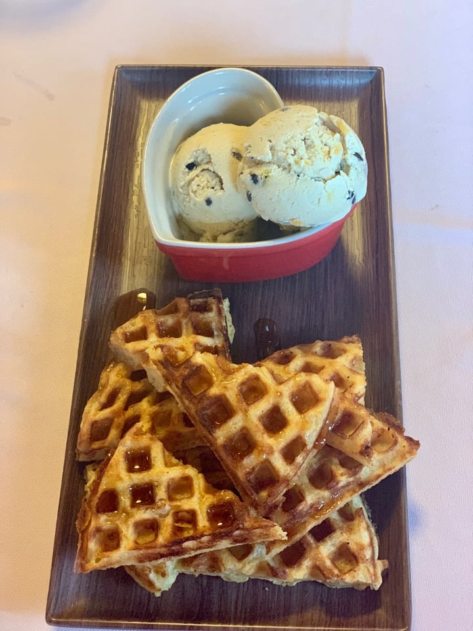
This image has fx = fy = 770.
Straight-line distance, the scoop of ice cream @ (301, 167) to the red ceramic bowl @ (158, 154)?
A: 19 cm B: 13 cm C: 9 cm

C: 9 cm

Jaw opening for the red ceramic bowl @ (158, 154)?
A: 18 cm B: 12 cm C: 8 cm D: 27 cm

B: 12 cm

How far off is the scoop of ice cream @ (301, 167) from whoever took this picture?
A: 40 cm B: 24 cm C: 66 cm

A: 40 cm

